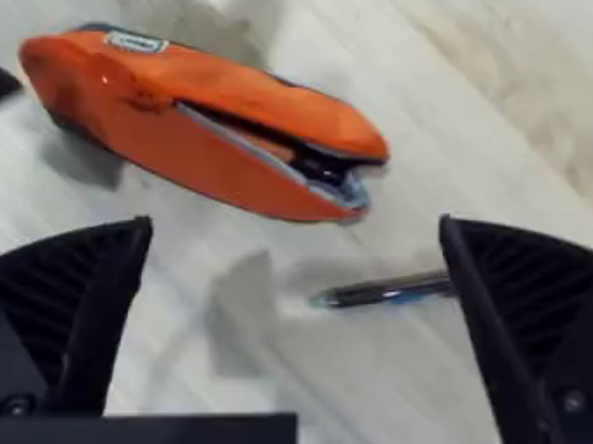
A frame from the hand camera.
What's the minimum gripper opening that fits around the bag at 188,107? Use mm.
82
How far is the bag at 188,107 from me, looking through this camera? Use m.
0.350
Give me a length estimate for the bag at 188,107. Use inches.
8.7
